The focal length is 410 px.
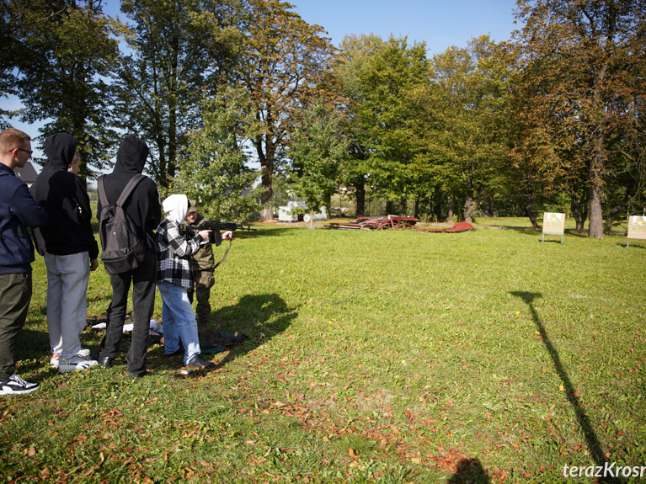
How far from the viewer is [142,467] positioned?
307 centimetres

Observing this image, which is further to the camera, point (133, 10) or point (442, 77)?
point (442, 77)

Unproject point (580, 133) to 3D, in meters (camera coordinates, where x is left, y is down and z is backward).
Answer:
(-13.36, -5.63, -21.06)

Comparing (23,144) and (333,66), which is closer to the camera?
(23,144)

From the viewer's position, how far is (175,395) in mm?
4137

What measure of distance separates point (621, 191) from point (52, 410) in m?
45.1

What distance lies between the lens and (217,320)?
7.02 m

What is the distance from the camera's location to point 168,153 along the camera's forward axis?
26.7 m

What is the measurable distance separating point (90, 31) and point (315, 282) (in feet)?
66.8

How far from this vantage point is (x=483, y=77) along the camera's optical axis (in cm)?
3084

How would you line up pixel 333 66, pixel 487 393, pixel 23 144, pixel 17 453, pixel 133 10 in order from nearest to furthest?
pixel 17 453 → pixel 23 144 → pixel 487 393 → pixel 133 10 → pixel 333 66

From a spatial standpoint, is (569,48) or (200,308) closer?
(200,308)

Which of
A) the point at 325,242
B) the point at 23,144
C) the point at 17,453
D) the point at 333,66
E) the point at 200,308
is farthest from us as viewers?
the point at 333,66

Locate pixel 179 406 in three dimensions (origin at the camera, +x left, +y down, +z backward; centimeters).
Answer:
(138, 159, -393)

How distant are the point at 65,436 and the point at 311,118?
24.7 m

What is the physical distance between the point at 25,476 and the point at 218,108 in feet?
61.3

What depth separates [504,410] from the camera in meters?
4.30

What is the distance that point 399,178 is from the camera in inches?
1340

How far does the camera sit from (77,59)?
2187 centimetres

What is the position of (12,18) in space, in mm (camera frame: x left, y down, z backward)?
(15279, -11014, -19967)

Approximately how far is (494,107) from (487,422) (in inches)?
1247

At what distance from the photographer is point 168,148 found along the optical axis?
26936 mm

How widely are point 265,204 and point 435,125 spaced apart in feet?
58.0
